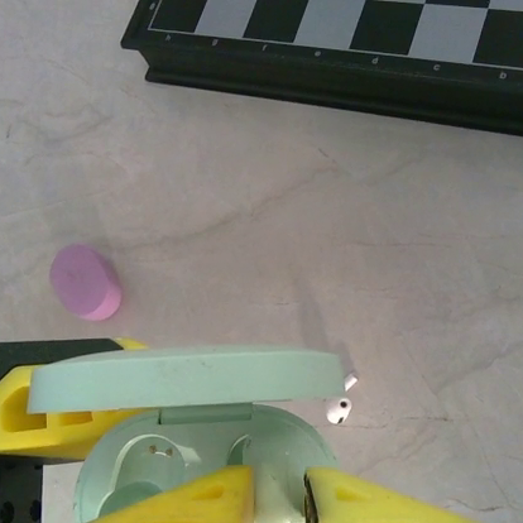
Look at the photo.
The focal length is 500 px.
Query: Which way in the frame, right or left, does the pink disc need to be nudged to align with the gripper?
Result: Right
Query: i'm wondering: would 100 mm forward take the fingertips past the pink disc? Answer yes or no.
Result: No
